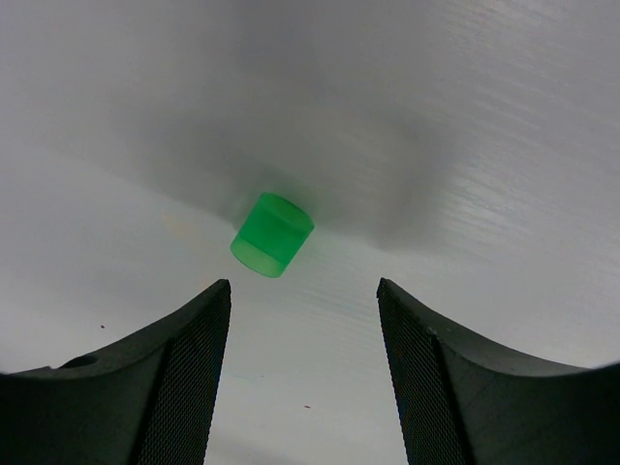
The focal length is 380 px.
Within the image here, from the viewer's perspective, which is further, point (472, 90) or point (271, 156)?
point (271, 156)

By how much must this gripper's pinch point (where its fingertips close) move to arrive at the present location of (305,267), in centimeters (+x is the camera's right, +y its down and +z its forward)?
(0.1, -0.5, 2.9)

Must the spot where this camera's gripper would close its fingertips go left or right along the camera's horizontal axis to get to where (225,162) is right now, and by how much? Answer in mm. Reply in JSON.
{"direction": "left", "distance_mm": 33}

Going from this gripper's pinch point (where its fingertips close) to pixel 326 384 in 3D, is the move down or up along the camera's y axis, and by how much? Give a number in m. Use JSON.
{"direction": "down", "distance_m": 0.067}

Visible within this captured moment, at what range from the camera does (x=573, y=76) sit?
119mm

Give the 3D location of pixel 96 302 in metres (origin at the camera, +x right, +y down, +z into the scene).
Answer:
(-0.126, 0.041, 0.223)

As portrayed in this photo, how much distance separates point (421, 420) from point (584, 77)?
0.12m

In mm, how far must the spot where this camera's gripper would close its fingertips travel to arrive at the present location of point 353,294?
41

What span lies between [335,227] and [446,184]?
0.157 feet

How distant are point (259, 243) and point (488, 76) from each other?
104 millimetres

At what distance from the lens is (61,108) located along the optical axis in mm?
160

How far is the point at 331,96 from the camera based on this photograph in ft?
0.45

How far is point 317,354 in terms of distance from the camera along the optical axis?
0.682 feet

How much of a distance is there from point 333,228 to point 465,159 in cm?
5.9

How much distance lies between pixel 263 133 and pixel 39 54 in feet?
0.31

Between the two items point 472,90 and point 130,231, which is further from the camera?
point 130,231

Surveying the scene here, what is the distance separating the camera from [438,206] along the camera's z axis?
0.15 metres

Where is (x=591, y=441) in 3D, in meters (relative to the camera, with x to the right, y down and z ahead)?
(0.033, 0.024, 0.043)

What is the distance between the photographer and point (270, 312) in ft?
0.65

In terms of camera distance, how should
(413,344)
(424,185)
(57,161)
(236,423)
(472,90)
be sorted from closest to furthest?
(413,344) < (472,90) < (424,185) < (57,161) < (236,423)

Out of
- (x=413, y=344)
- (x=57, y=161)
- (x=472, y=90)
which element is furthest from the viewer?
(x=57, y=161)

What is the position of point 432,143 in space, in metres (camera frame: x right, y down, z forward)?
(0.045, -0.033, 0.138)

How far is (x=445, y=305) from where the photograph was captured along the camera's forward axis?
17.4cm

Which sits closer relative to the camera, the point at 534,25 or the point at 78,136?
the point at 534,25

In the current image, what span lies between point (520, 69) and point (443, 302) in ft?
0.33

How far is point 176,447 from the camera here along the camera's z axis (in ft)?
0.28

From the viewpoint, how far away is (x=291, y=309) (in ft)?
0.64
